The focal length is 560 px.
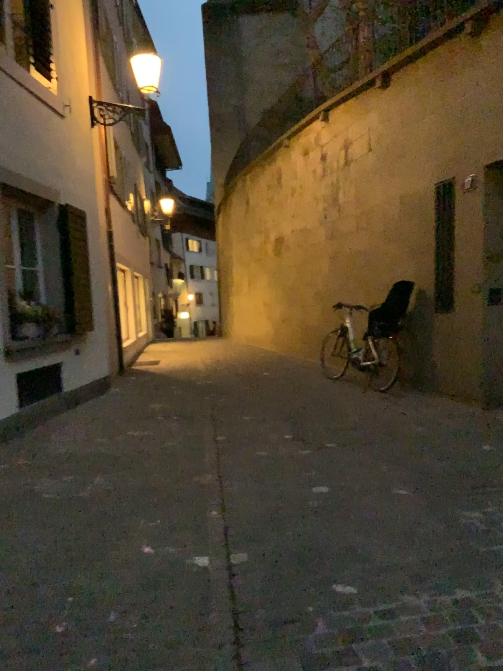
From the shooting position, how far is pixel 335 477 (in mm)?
3840

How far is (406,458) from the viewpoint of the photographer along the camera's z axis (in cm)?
411

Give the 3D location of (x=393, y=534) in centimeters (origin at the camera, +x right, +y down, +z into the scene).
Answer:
(74, 107, 289)

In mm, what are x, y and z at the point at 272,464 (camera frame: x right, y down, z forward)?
(169, 1036, 4258)

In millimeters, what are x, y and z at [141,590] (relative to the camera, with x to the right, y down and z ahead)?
(-490, 1177, 2510)

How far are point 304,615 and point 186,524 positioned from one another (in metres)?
1.12

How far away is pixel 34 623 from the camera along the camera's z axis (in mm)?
2230

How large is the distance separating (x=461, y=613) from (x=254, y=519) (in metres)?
1.33

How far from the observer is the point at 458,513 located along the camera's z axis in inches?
121

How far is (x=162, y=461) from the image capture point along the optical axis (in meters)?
4.32

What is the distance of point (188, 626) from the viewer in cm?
222

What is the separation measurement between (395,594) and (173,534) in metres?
1.27

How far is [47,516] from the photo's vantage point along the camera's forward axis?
3301 millimetres

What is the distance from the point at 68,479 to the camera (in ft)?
12.8

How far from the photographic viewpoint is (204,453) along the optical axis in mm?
4547
